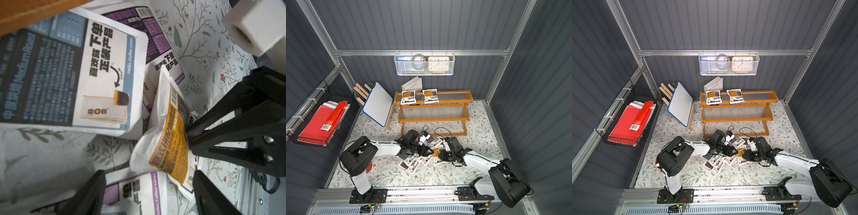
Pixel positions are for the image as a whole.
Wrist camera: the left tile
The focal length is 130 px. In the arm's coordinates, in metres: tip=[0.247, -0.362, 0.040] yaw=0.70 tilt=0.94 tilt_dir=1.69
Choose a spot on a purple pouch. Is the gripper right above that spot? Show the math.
Purple pouch: pixel (139, 194)
Going straight down, the gripper lands at: (139, 173)
Error right in the picture: about 0.012 m
Error up in the picture: about -0.020 m
Picture right, in the arm's axes = (cos(yaw), sin(yaw)) = (cos(0.70), sin(0.70)) = (0.765, 0.644)
Picture up, in the arm's axes = (-sin(yaw), cos(yaw)) = (-0.644, 0.765)
Move = error right * picture right + error up * picture up = 0.012 * (0.765, 0.644) + (-0.020) * (-0.644, 0.765) = (0.022, -0.008) m
New position = tip + move = (0.247, -0.362) + (0.022, -0.008) = (0.269, -0.370) m
Distance to move = sqrt(0.022^2 + (-0.008)^2) = 0.023 m
Lined up (within 0.02 m)? 0.023 >= 0.02, so no
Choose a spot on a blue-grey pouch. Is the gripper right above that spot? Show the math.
Blue-grey pouch: pixel (103, 76)
Going straight down, the gripper lands at: (139, 173)
Error right in the picture: about -0.036 m
Error up in the picture: about 0.067 m
Picture right, in the arm's axes = (cos(yaw), sin(yaw)) = (cos(0.70), sin(0.70)) = (0.765, 0.644)
Picture up, in the arm's axes = (-sin(yaw), cos(yaw)) = (-0.644, 0.765)
Move = error right * picture right + error up * picture up = -0.036 * (0.765, 0.644) + 0.067 * (-0.644, 0.765) = (-0.071, 0.028) m
New position = tip + move = (0.247, -0.362) + (-0.071, 0.028) = (0.176, -0.334) m
Distance to move = sqrt((-0.071)^2 + 0.028^2) = 0.076 m
Lined up (within 0.02 m)? 0.076 >= 0.02, so no
